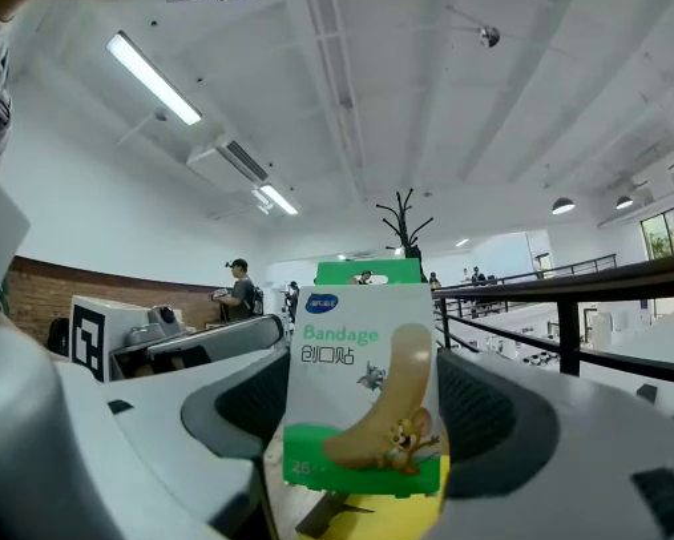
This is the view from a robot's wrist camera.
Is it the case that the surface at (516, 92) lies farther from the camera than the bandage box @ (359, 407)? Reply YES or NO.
YES
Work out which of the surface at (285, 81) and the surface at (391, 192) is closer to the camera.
the surface at (285, 81)
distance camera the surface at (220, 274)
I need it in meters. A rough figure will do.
4.4 m
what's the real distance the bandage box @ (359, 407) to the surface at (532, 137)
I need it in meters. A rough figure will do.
5.6 m
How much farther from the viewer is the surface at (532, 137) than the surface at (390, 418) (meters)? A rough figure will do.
2.5 m
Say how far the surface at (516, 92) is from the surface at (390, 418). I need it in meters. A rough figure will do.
4.6 m
